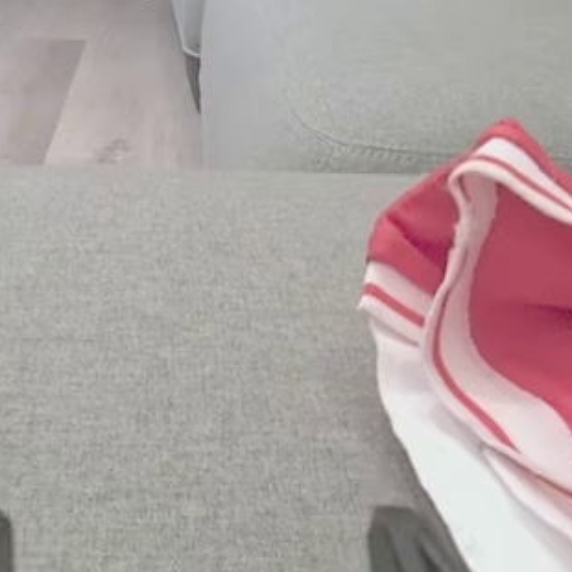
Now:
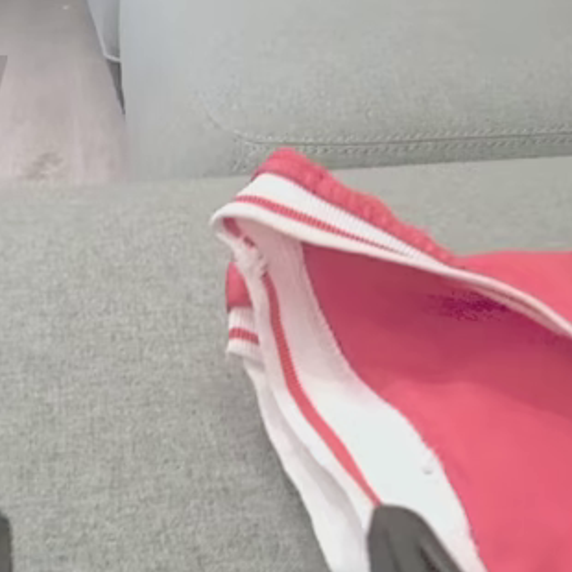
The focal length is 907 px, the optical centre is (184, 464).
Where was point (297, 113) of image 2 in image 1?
[385, 120]
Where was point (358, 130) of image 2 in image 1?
[444, 141]
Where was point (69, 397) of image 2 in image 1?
[181, 355]
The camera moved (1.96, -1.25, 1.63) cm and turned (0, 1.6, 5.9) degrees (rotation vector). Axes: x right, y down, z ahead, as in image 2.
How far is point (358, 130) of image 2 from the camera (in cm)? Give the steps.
In image 1: (444, 141)
Lens distortion: small
With the camera's turn undone = (444, 141) rotated by (0, -1.6, -5.9) degrees = (383, 120)
Disparity in x = 383 − 358 = 25 px
Pixels from centre = 383 − 184 = 199 px
Depth = (focal length × move right − pixels from centre × move ahead) / disparity = (907 × 1.96 − 199 × 1.63) / 25 = (1777.72 − 324.37) / 25 = 1453.35 / 25 = 58.1 cm
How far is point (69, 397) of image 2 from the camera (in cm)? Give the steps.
In image 1: (181, 355)
Lens distortion: small
With the camera's turn undone = (181, 355) rotated by (0, -1.6, -5.9) degrees = (145, 357)
Disparity in x = 145 − 69 = 76 px
Pixels from centre = 145 − 184 = -39 px
Depth = (focal length × move right − pixels from centre × move ahead) / disparity = (907 × 1.96 − (-39) × 1.63) / 76 = (1777.72 − (-63.57)) / 76 = 1841.29 / 76 = 24.2 cm
